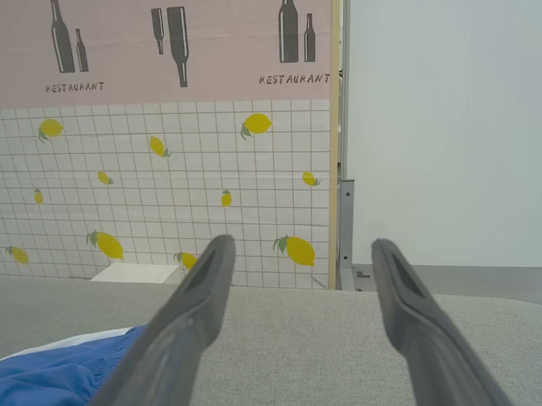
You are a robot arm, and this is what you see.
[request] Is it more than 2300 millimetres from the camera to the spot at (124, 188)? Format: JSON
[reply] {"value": false}
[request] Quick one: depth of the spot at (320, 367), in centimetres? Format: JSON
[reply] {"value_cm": 32.7}
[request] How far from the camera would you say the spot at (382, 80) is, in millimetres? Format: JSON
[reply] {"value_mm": 956}
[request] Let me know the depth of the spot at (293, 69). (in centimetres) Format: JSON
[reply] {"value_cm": 85.6}
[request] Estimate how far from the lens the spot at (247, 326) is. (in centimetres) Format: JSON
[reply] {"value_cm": 39.8}
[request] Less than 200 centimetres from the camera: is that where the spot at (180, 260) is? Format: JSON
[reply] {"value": true}
